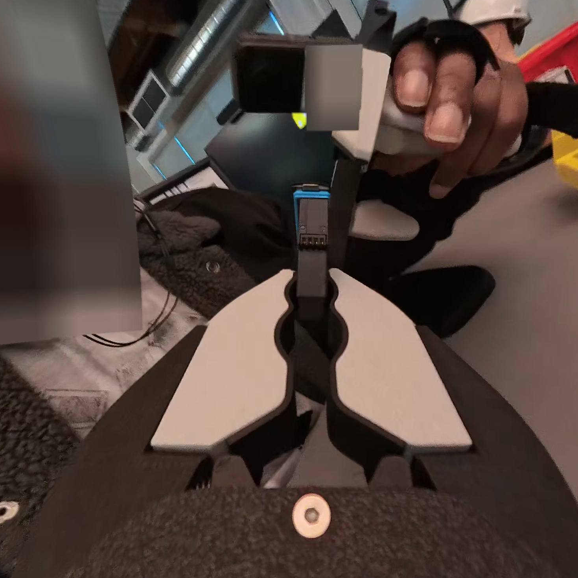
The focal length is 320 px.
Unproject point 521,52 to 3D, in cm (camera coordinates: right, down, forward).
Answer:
(218.0, -218.0, 281.7)

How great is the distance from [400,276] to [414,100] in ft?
1.114

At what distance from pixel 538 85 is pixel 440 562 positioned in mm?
248

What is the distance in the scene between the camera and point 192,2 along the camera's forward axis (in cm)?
347.7

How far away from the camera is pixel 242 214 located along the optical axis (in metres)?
0.403

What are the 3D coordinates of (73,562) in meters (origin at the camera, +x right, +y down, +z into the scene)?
(-0.032, 0.041, 0.050)

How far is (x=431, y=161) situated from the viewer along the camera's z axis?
202mm

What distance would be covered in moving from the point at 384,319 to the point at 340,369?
0.083 feet

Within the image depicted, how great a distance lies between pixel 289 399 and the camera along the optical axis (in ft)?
0.237

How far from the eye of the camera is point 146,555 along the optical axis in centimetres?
4.6

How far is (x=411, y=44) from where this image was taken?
0.512ft

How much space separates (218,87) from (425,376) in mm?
4873

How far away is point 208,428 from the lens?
0.068 metres

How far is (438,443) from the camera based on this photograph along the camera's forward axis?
0.199 feet

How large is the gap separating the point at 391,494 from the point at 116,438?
2.15 inches

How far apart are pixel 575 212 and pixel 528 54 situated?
1.596 ft

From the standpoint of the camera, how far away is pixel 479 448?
0.194ft

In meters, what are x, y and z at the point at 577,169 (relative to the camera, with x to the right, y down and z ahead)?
(0.305, -0.124, 0.312)
